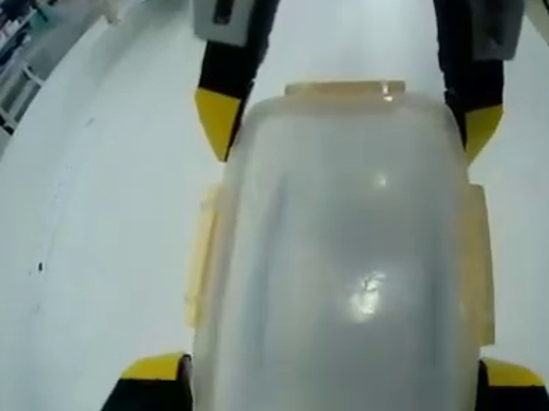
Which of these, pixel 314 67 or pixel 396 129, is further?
pixel 314 67

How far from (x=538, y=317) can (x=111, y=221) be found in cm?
34.8

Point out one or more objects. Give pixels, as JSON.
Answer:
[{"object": "lidded clear plastic food container", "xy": [342, 296]}, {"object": "white table", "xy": [77, 242]}]

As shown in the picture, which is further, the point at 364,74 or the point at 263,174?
the point at 364,74

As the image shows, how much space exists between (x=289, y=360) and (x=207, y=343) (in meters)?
0.041

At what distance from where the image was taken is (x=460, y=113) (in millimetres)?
101

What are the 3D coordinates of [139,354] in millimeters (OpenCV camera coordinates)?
(-109, 109, 187)

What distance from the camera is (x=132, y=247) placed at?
0.229 meters

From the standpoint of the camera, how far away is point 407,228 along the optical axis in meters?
0.134

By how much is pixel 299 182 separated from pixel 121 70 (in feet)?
1.408

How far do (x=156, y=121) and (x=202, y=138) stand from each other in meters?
0.081

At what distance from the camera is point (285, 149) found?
16.4 cm

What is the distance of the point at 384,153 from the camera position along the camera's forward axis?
0.148m

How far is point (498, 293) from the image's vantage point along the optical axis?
0.132m

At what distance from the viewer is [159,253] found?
0.218 metres

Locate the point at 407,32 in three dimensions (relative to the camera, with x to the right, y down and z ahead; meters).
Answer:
(0.131, -0.190, 0.252)

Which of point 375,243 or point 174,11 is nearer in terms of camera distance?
point 375,243

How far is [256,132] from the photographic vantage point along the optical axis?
0.550ft
